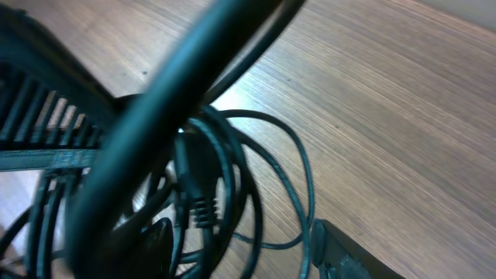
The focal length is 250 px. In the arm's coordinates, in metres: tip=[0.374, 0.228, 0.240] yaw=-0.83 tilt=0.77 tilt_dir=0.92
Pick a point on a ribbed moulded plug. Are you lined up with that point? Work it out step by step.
Ribbed moulded plug: at (203, 205)
Spot straight below the gripper: (279, 227)
Gap right in the picture ≈ -0.017 m
Gap up in the picture ≈ 0.009 m
Picture right, in the arm's axes = (cos(yaw), sin(yaw)) = (cos(-0.83), sin(-0.83)) = (0.675, -0.738)
Picture up, in the arm's axes = (-sin(yaw), cos(yaw)) = (0.738, 0.675)
Move = gap right × picture right + gap up × picture up = -0.017 × (0.675, -0.738) + 0.009 × (0.738, 0.675) = (-0.005, 0.019) m
New position = tip + move = (0.374, 0.228) + (-0.005, 0.019) = (0.369, 0.247) m
Distance to move = √((-0.005)² + 0.019²) = 0.01965 m
Lined up (within 0.02 m)? 0.01965 < 0.02, so yes
